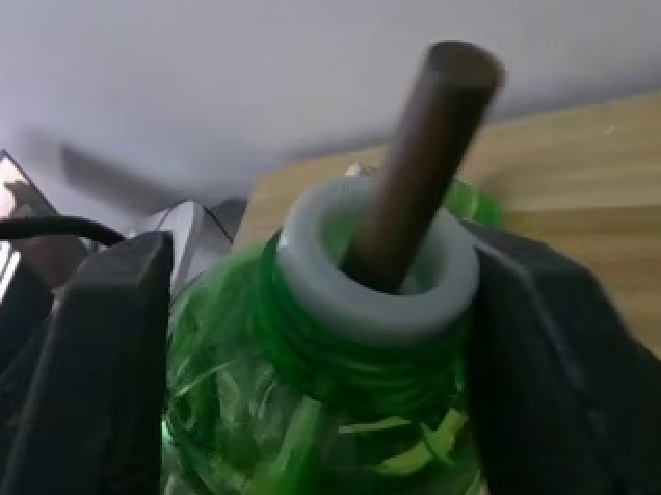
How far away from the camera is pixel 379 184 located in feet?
0.269

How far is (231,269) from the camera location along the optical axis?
0.098 metres

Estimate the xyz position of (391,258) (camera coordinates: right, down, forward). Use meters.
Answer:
(0.006, 0.001, 0.083)

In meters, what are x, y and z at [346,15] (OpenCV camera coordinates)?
(0.008, -0.122, 0.424)

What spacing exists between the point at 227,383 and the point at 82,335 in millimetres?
25

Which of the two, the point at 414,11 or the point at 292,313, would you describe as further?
the point at 414,11

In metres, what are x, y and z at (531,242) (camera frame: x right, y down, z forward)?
(0.022, -0.001, 0.092)

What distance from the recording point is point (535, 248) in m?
0.090

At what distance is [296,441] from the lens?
0.091 metres

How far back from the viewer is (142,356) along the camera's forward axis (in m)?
0.071

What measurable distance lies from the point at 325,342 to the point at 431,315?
0.011 m

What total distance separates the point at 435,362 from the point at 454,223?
1.6 centimetres

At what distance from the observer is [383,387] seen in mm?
86

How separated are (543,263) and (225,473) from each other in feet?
0.140

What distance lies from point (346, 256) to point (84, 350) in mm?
30

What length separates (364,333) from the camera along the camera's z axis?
0.082 m

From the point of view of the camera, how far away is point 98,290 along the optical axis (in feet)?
0.251

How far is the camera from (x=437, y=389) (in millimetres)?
89

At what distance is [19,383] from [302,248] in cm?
3.2
